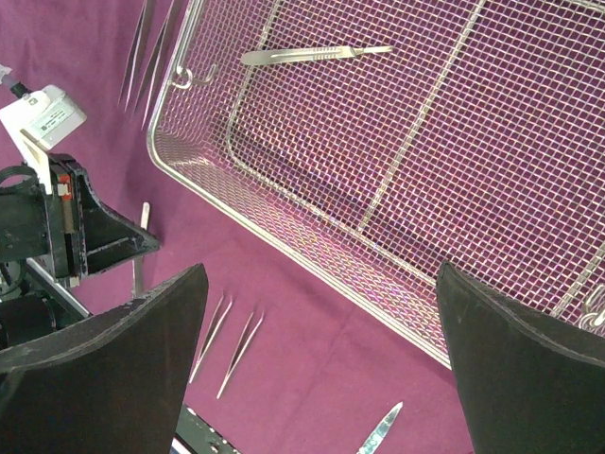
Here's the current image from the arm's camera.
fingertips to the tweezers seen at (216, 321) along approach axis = 102 mm
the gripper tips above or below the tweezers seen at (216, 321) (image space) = above
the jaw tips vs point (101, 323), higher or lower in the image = higher
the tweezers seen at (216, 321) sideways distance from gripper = left 106 mm
